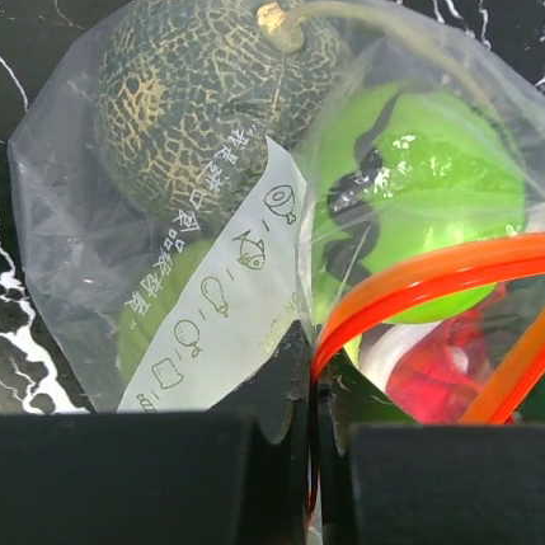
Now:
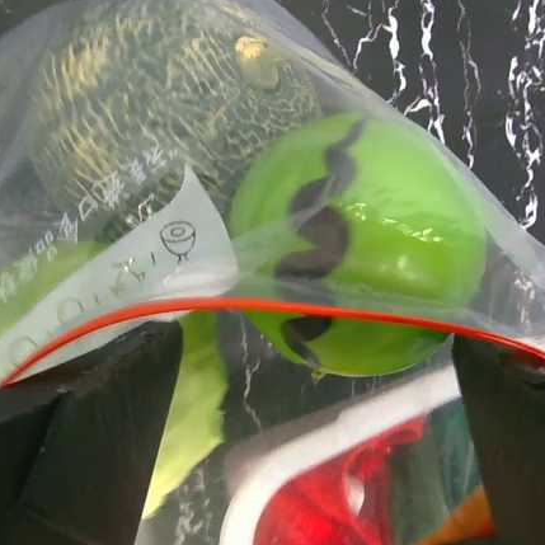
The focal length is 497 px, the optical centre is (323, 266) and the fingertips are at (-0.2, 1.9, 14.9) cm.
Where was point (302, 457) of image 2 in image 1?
[405, 338]
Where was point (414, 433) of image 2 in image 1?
[499, 296]
